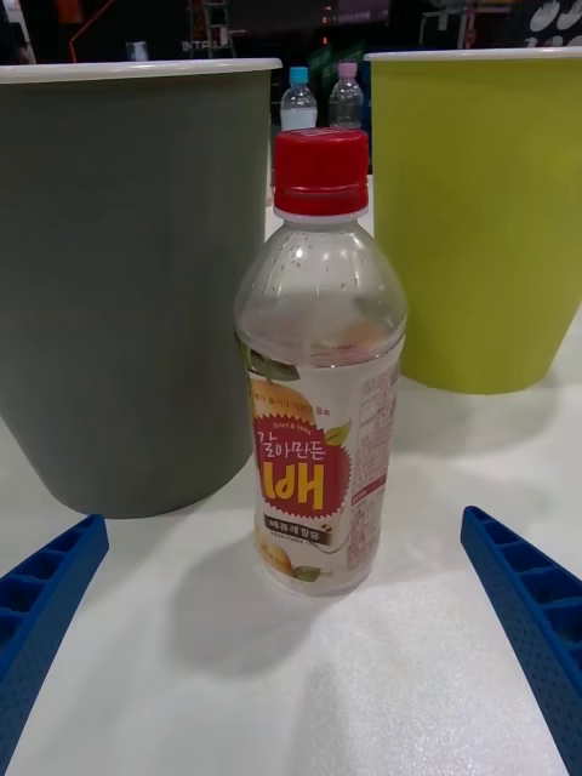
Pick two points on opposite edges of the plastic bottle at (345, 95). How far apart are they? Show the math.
Physical span ~ 5.9 cm
Endpoints: (330, 95), (363, 95)
Span in the image = 363 - 330 = 33 px
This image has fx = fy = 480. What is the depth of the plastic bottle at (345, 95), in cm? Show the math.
Depth = focal length * physical span / span in the image = 480 * 5.9 / 33 = 85.8 cm
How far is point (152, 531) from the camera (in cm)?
28.2
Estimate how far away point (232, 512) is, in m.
0.29
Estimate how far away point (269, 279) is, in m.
0.16
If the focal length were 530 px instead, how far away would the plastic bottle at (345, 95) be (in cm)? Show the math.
Depth = focal length * physical span / span in the image = 530 * 5.9 / 33 = 94.8 cm
